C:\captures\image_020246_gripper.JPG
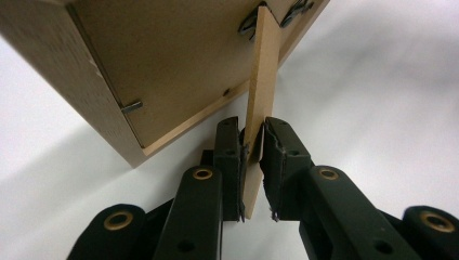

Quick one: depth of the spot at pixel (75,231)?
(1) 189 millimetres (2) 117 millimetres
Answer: 2
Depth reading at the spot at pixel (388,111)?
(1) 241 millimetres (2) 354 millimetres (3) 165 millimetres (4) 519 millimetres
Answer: 3
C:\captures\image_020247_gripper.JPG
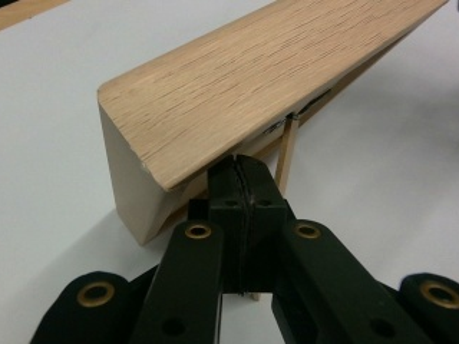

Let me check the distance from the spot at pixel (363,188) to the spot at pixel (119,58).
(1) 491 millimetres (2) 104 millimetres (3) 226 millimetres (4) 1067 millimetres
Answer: 3
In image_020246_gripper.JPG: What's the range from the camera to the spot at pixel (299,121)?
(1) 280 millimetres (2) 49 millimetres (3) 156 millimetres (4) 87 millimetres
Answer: 3
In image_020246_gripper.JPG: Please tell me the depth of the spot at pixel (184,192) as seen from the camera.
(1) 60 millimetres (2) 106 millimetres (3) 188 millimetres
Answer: 1
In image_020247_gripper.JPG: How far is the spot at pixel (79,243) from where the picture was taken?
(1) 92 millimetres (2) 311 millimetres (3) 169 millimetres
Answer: 3
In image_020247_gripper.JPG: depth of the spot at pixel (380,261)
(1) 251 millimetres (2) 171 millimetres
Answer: 2
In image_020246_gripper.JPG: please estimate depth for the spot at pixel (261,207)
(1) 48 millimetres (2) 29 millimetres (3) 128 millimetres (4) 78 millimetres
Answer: 3
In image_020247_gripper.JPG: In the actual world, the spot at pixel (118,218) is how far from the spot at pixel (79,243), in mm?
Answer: 25 millimetres
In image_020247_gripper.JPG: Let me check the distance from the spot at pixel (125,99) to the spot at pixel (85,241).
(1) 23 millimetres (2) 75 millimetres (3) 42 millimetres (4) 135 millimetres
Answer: 4
